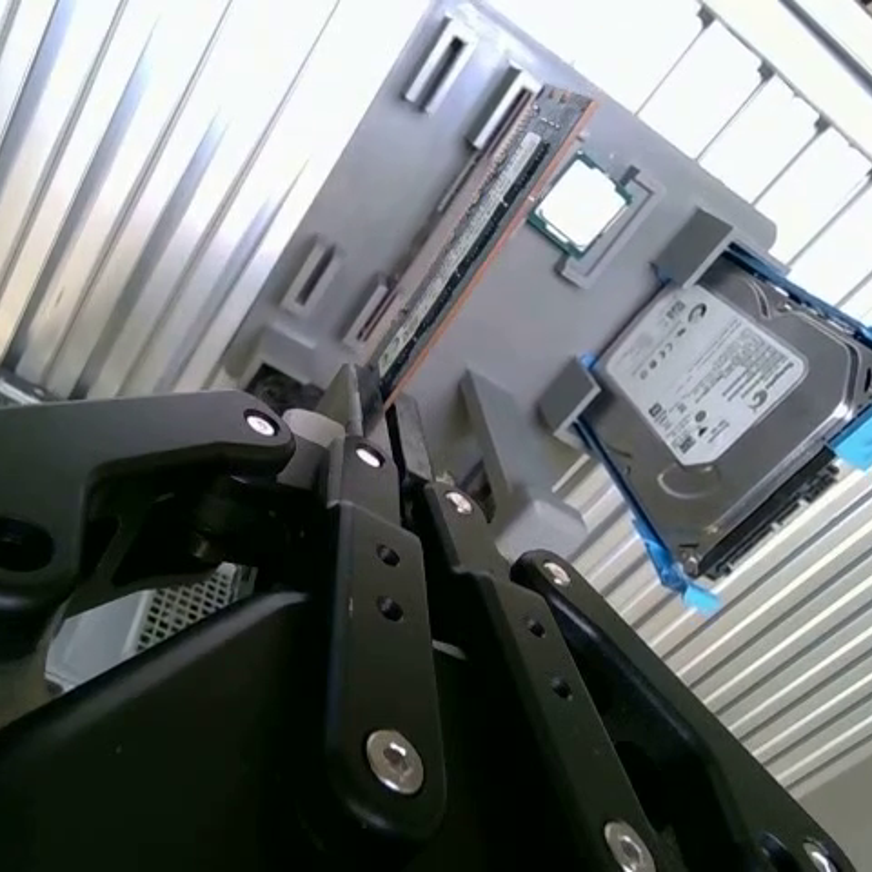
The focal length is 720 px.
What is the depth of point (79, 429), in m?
0.086
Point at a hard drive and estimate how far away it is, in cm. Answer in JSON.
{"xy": [723, 389], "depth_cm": 29.4}
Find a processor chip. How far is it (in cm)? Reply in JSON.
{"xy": [587, 202], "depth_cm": 33.8}
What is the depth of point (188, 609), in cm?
34.3
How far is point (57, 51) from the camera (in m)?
0.325
